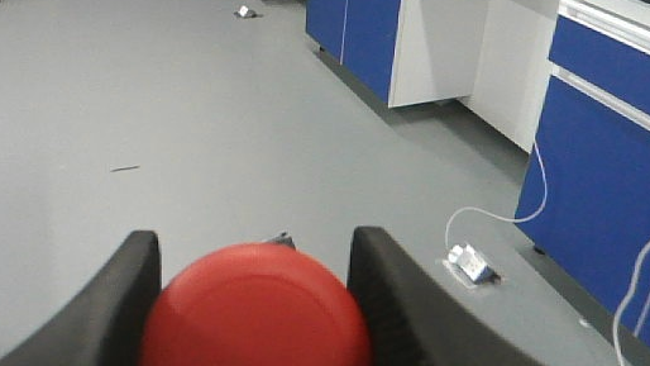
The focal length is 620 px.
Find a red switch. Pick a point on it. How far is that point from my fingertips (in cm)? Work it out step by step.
Where the fingertips would meet: pixel (258, 271), depth ≈ 12.0 cm
Red switch: pixel (253, 347), depth ≈ 10.0 cm
Forward = object depth - fingertip depth = 10.0 - 12.0 = -2.0 cm
Right of the fingertips ≈ -0.1 cm
Down from the fingertips ≈ 0.7 cm
Total distance = sqrt(forward^2 + right^2 + down^2) = sqrt((-2.0)^2 + (-0.1)^2 + 0.7^2) = 2.1 cm
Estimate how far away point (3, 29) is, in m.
3.096
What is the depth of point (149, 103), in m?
2.397
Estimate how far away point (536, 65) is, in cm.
195.9
